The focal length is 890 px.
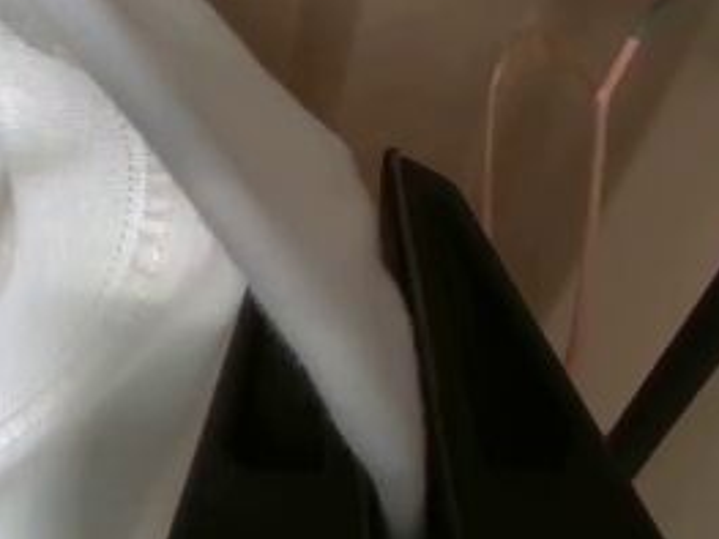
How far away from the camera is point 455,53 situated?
2.012ft

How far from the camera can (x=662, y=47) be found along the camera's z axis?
0.550 metres

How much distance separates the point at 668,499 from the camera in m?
0.775

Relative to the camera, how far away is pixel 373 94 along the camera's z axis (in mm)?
657

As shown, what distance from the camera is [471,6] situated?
1.921ft

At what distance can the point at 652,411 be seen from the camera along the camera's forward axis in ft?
1.167

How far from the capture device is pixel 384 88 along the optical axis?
65.2 centimetres

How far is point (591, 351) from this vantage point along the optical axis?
27.89 inches
